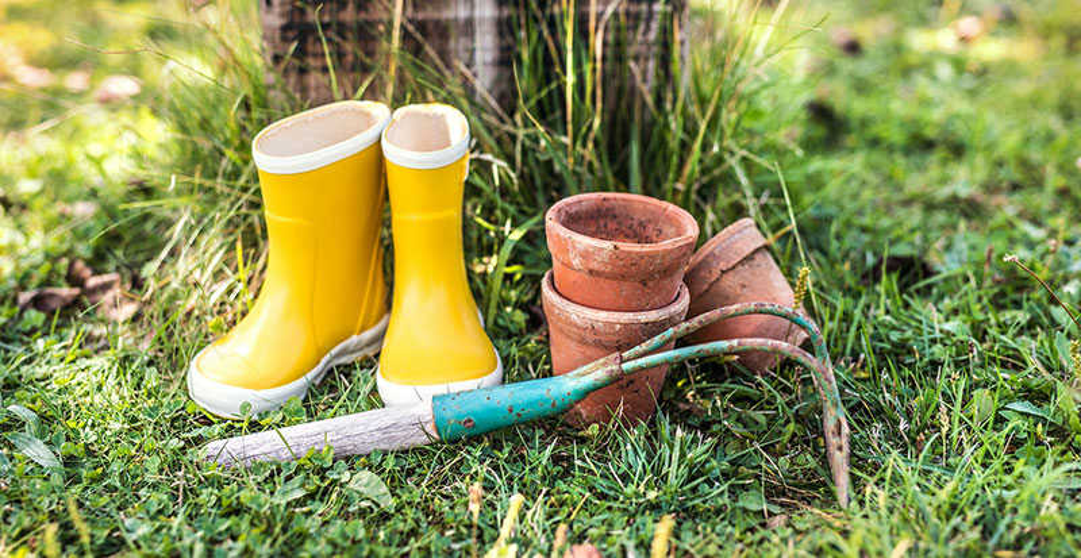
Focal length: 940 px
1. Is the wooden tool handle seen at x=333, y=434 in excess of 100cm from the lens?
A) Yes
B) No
B
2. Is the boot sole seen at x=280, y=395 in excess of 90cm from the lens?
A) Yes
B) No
B
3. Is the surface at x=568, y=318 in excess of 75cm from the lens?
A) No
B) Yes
A
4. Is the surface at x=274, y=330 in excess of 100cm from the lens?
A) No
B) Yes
A
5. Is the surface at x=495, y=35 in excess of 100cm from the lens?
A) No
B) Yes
A
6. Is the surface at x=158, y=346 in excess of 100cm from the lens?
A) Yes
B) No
B
